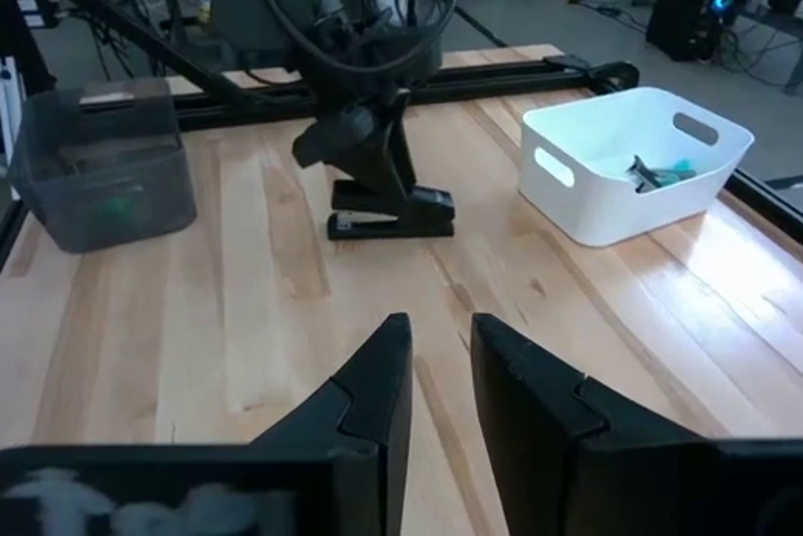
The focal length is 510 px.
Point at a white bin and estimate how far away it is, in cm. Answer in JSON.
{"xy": [586, 135], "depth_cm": 55.5}
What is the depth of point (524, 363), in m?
0.081
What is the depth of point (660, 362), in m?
0.379
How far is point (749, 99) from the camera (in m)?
2.830
